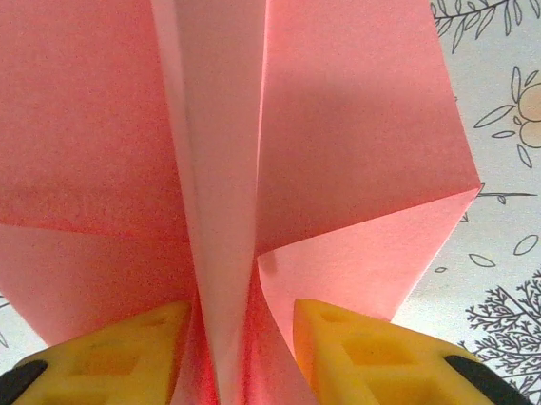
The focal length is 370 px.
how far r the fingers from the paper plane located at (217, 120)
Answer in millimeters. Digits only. 51
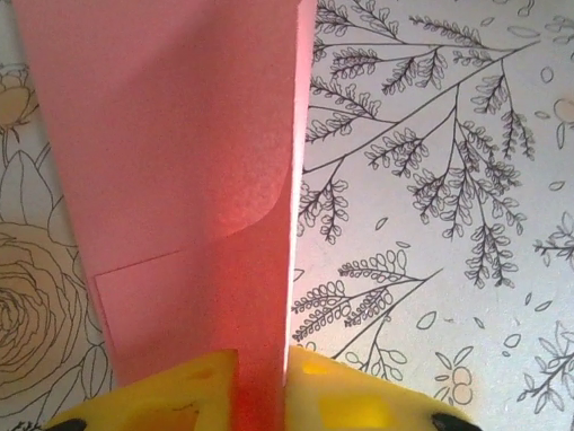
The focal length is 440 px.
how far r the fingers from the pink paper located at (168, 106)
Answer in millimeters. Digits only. 70
